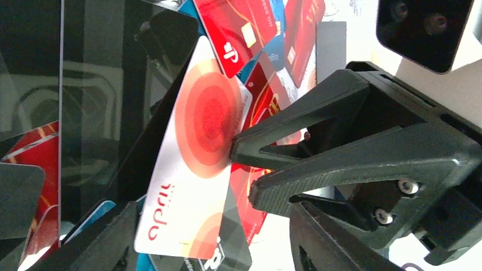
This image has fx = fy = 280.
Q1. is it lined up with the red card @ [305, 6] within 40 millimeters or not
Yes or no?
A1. no

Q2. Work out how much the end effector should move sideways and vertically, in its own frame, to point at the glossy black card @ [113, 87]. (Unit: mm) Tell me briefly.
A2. Go 33 millimeters to the left and 41 millimeters up.

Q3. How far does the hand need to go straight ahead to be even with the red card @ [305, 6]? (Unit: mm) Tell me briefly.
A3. Around 149 millimeters forward.

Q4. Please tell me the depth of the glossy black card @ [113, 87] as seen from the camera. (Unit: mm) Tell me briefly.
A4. I'd estimate 90 millimeters.

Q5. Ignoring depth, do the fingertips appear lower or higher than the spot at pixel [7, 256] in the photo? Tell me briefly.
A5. The fingertips are higher in the photo.

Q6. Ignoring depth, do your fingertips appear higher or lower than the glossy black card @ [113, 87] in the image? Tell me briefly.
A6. The fingertips are lower in the image.

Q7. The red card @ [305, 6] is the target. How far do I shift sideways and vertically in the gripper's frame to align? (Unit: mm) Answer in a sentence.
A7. Move the gripper 66 millimeters to the right and 58 millimeters up.

